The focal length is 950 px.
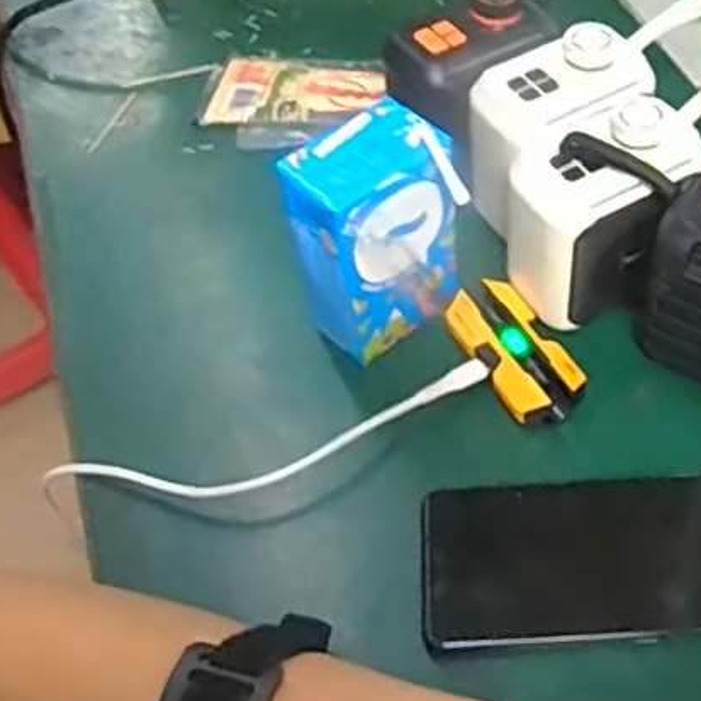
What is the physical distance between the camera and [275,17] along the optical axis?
2.191ft

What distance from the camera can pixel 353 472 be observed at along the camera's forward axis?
44.2 centimetres

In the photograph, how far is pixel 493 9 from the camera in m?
0.48

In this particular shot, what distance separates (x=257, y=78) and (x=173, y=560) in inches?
12.79

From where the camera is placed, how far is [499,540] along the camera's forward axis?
0.40m

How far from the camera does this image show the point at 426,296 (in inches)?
18.32

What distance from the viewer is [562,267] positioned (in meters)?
0.42

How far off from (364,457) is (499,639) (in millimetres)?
109

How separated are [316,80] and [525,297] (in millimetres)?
230

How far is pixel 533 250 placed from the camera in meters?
0.43

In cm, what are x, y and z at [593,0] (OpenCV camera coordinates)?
(17.2, -24.8, 65.6)

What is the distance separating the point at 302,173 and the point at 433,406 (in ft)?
0.40

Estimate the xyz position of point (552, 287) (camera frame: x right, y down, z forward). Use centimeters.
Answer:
(9.5, -2.9, 43.8)

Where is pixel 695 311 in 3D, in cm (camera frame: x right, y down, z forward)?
(14.5, -1.6, 38.5)

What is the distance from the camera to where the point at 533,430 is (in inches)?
17.10

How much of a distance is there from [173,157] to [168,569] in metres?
0.26

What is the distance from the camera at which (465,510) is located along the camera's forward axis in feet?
1.33
